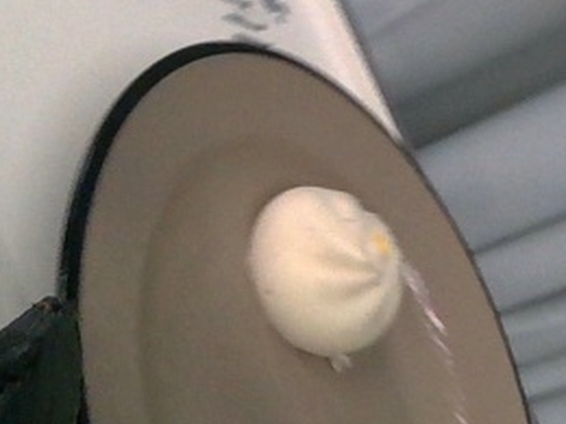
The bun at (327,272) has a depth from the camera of 10.9 inches.
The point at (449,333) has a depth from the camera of 13.9 inches.
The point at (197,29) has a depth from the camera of 14.6 inches.
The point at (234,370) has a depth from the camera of 10.5 inches.
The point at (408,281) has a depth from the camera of 13.9 inches.
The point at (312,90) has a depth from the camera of 12.9 inches.
